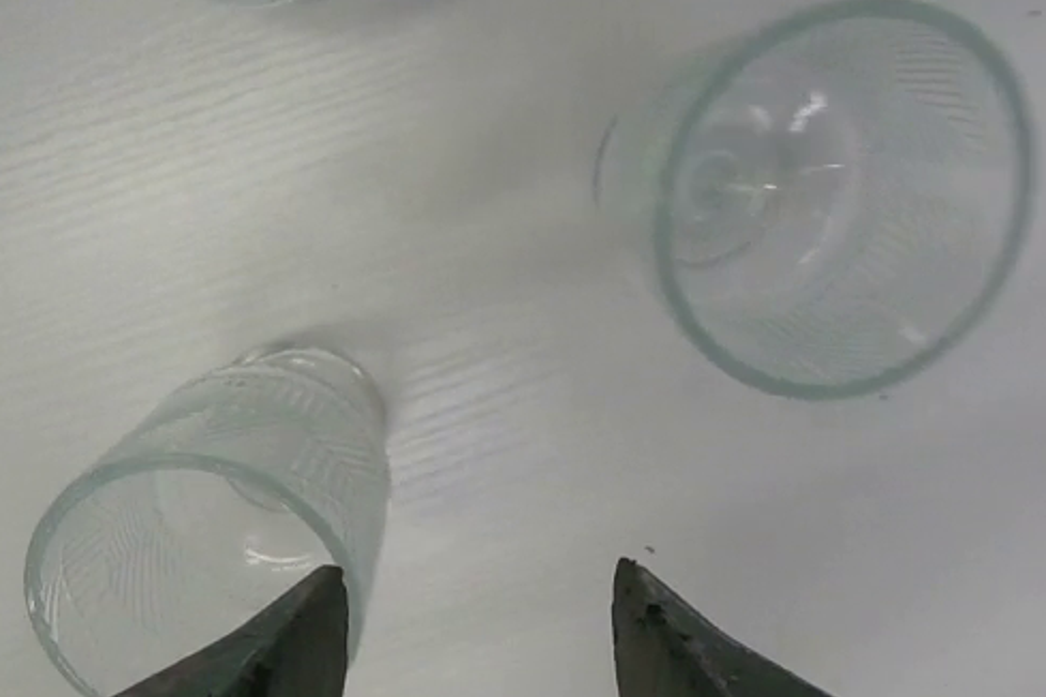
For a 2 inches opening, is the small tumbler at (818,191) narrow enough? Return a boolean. false
